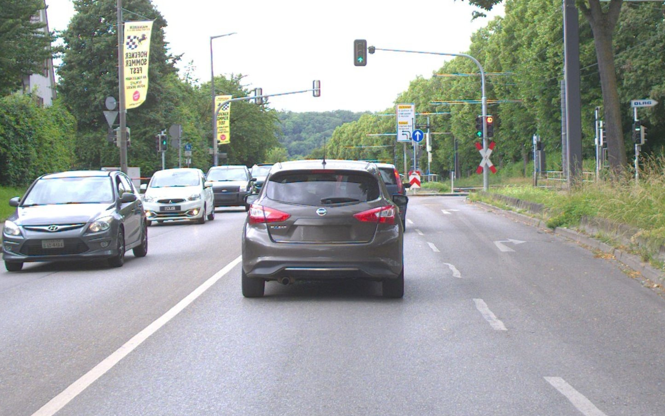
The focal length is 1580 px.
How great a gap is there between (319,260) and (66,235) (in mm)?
8426

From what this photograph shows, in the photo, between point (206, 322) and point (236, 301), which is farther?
point (236, 301)

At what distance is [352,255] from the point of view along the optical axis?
16.2 m

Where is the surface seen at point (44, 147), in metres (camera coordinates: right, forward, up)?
(-9.54, 52.37, 2.00)

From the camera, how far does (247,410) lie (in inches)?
378

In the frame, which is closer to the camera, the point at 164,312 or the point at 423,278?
the point at 164,312

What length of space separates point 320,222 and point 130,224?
8.45 m

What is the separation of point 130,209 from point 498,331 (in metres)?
11.6

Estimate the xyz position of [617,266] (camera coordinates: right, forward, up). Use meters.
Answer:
(4.17, 23.02, -0.84)

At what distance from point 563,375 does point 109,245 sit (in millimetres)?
13697

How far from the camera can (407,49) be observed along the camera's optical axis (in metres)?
61.5

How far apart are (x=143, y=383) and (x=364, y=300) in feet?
21.3

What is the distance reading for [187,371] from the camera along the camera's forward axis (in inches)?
449

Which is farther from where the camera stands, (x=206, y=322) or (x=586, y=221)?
(x=586, y=221)

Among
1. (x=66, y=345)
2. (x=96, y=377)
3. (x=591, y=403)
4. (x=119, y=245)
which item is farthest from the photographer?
(x=119, y=245)

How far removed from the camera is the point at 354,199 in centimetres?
1647

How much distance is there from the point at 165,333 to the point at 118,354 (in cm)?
149

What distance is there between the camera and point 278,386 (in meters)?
10.5

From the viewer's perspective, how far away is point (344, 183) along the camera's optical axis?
16721 mm

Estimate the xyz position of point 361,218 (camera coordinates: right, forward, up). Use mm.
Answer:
(300, 16299, -102)

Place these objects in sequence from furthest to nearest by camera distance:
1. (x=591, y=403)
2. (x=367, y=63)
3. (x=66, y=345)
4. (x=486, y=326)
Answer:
(x=367, y=63), (x=486, y=326), (x=66, y=345), (x=591, y=403)

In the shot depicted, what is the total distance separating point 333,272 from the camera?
1621 cm

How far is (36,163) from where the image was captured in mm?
52071
